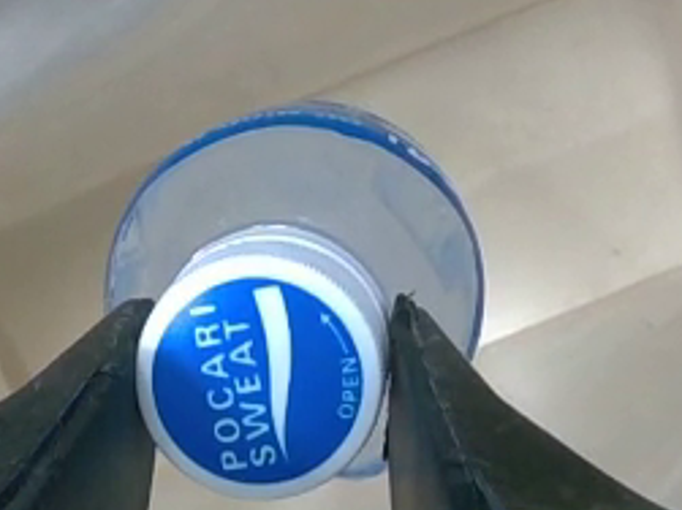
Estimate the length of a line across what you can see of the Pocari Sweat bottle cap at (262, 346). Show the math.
True span ≈ 3.3 cm
Endpoints: (262, 229), (262, 497)
Apparent span = 497 - 229 = 268 px
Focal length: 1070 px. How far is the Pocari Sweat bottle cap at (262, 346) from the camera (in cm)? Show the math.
Distance = focal length * true span / apparent span = 1070 * 3.3 / 268 = 13.2 cm
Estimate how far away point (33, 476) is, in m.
0.086
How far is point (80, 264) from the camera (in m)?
0.441
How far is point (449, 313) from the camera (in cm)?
17.2
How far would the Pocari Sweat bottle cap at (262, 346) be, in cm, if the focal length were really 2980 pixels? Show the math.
Distance = focal length * true span / apparent span = 2980 * 3.3 / 268 = 36.7 cm
